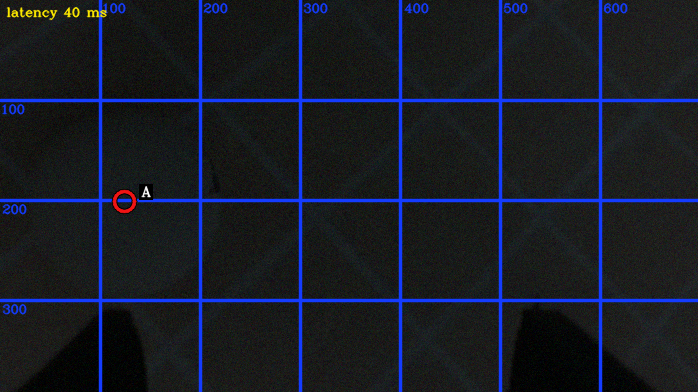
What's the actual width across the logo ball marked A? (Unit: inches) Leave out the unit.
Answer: 1.5
